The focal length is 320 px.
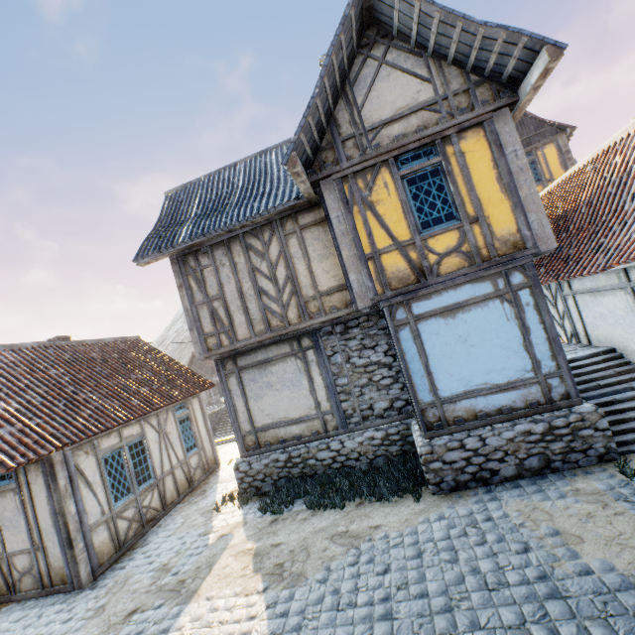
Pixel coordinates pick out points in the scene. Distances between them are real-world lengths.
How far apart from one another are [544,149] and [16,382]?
932 inches

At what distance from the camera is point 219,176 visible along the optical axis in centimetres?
1052

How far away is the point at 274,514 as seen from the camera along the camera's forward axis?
7.32m

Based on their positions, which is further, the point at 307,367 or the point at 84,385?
the point at 84,385

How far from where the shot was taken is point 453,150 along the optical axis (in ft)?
21.6

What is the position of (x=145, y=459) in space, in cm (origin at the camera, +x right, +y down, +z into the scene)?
(-494, 409, 912)

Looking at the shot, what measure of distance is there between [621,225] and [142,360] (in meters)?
14.9

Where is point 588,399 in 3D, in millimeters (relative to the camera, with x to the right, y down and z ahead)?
(5789, 1746, 6773)

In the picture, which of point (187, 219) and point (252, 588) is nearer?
point (252, 588)

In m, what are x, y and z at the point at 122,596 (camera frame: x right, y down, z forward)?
(-3.73, 5.35, 6.08)

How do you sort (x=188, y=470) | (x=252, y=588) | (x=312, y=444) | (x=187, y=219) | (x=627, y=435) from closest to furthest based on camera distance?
1. (x=252, y=588)
2. (x=627, y=435)
3. (x=312, y=444)
4. (x=187, y=219)
5. (x=188, y=470)

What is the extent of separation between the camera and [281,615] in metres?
4.55

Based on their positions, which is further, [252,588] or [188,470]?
[188,470]

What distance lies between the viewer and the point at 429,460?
248 inches

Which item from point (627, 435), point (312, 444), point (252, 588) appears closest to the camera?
point (252, 588)

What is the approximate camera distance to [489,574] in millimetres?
4203

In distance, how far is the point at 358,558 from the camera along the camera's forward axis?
522cm

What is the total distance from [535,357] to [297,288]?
210 inches

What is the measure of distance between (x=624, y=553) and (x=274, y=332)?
6.98 metres

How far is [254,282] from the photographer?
27.2ft

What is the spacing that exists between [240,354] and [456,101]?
25.9 feet

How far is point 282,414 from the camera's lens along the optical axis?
28.9ft

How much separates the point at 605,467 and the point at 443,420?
2.73 metres
